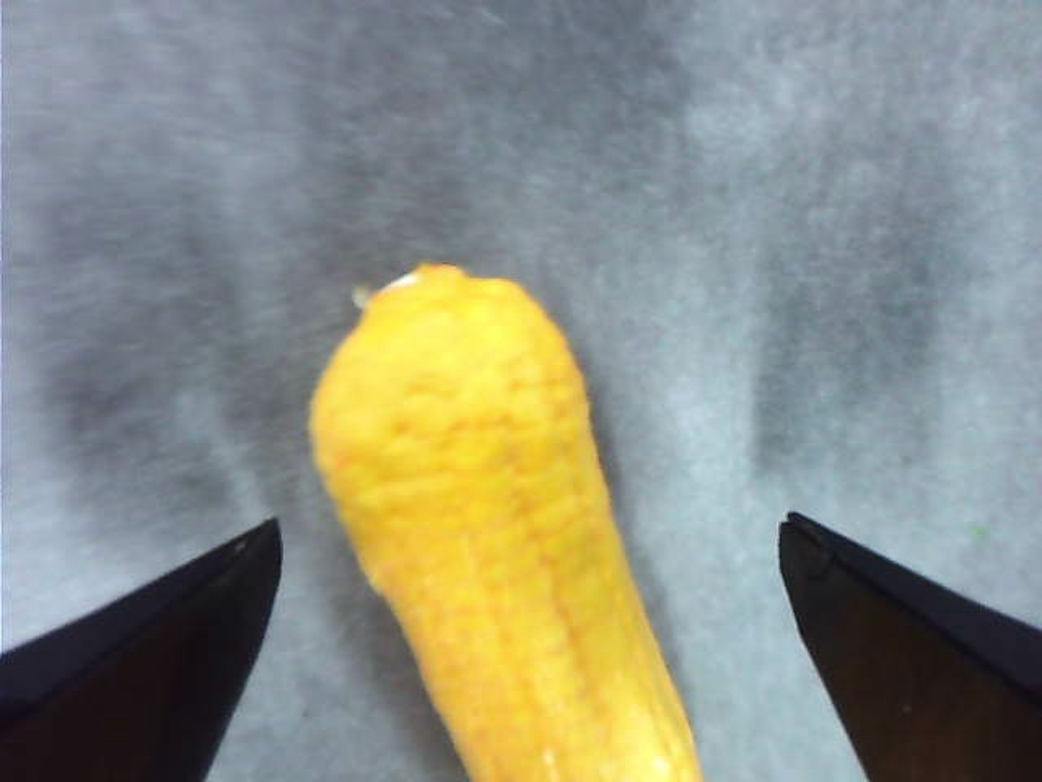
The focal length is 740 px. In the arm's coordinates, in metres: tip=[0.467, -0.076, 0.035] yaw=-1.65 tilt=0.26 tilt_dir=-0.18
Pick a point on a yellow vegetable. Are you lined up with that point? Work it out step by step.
Yellow vegetable: at (458, 463)
Going straight down, the gripper lands at: (532, 541)
Error right in the image: about -0.011 m
Error up in the image: about 0.018 m
Image right, in the arm's axes = (cos(yaw), sin(yaw)) = (cos(-1.65), sin(-1.65)) = (-0.079, -0.997)
Image up, in the arm's axes = (-sin(yaw), cos(yaw)) = (0.997, -0.079)
Move = error right * image right + error up * image up = -0.011 * (-0.079, -0.997) + 0.018 * (0.997, -0.079) = (0.019, 0.010) m
Goal = tip + move = (0.467, -0.076) + (0.019, 0.010) = (0.486, -0.066) m
Distance to move = sqrt(0.019^2 + 0.010^2) = 0.021 m
Lined up (within 0.02 m)? 0.021 >= 0.02, so no
